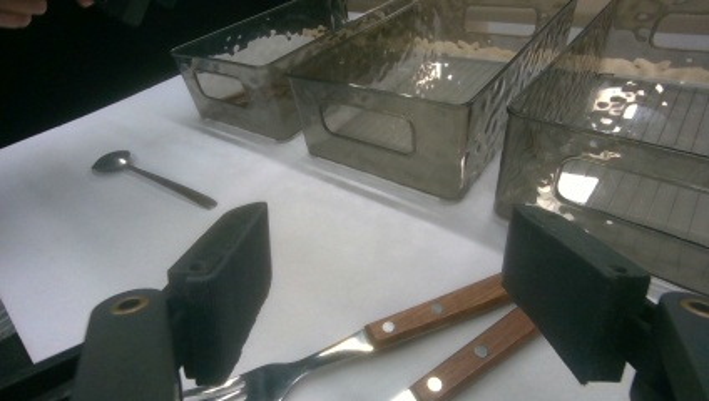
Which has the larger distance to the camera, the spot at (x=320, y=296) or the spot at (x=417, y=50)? The spot at (x=417, y=50).
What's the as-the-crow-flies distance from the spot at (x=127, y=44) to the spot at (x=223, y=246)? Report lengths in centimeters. 63.9 cm.
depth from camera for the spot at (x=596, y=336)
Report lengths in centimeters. 6.7 cm.
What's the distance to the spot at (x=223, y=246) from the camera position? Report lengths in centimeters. 7.6 cm.
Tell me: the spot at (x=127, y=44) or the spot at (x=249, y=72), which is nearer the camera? The spot at (x=249, y=72).
